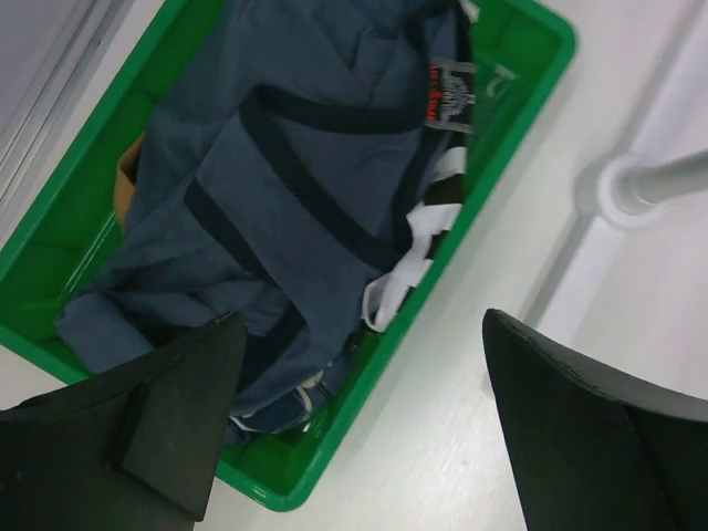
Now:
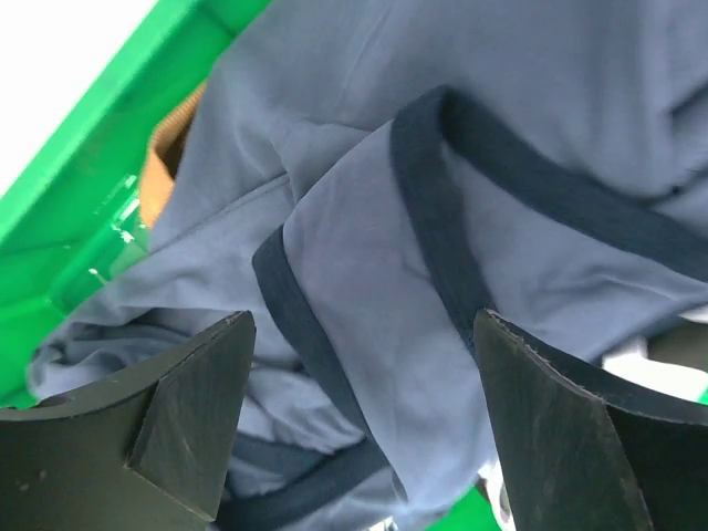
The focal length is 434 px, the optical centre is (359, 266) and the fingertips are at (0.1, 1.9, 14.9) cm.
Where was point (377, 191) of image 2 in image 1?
[241, 144]
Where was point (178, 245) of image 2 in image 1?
[141, 224]
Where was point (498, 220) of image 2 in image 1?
[308, 141]
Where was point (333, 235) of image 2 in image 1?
[224, 172]
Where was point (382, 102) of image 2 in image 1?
[235, 105]
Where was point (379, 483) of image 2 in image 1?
[300, 344]
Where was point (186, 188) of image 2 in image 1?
[142, 189]
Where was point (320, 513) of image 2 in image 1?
[264, 376]
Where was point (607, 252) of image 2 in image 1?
[363, 139]
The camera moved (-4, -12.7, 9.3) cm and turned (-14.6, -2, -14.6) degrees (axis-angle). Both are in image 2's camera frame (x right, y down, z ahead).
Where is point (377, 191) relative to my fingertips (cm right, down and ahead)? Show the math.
In image 1: (241, 144)
Lens distortion: small
Corrected for the turn = (241, 144) rotated by (14.6, 2, 14.6) degrees = (297, -13)
Parallax in y = -13 - 191 = -204 px
Pixels from centre = -13 - 266 = -279 px
Depth = (focal length * move down - pixels from centre * move ahead) / parallax = (434 * (-12.7) - (-279) * 9.3) / (-204) = (-5511.8 - (-2594.7)) / (-204) = -2917.1 / (-204) = 14.3 cm
Right of the camera = (x - centre x) * depth / focal length = (377 - 359) * 14.3 / 434 = 0.6 cm
Down from the camera = (y - centre y) * depth / focal length = (191 - 266) * 14.3 / 434 = -2.5 cm
Offset = (right, down, depth) - fingertips = (0.6, -2.5, 14.3) - (0.1, 1.9, 14.9) = (0.5, -4.4, -0.6) cm
Between the fingers? no
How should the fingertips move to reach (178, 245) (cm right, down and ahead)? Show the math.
In image 1: (141, 224)
Lens distortion: small
Corrected for the turn = (141, 224) rotated by (14.6, 2, 14.6) degrees = (177, 53)
Parallax in y = 53 - 245 = -192 px
Pixels from centre = 53 - 266 = -213 px
Depth = (focal length * move down - pixels from centre * move ahead) / parallax = (434 * (-12.7) - (-213) * 9.3) / (-192) = (-5511.8 - (-1980.9)) / (-192) = -3530.9 / (-192) = 18.4 cm
Right of the camera = (x - centre x) * depth / focal length = (178 - 359) * 18.4 / 434 = -7.7 cm
Down from the camera = (y - centre y) * depth / focal length = (245 - 266) * 18.4 / 434 = -0.9 cm
Offset = (right, down, depth) - fingertips = (-7.7, -0.9, 18.4) - (0.1, 1.9, 14.9) = (-7.8, -2.8, 3.5) cm
Between the fingers? no
